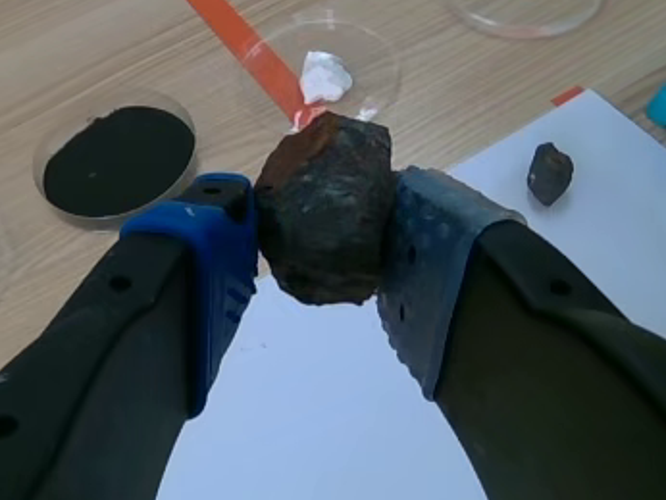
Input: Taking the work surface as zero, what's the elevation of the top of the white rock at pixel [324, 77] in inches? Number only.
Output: 0.6
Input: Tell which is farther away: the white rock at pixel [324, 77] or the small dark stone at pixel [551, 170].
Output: white rock
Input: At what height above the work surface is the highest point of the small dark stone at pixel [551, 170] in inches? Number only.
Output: 0.8
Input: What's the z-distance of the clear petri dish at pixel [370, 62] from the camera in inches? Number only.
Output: 16.7
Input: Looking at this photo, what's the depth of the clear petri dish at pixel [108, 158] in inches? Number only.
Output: 16.0
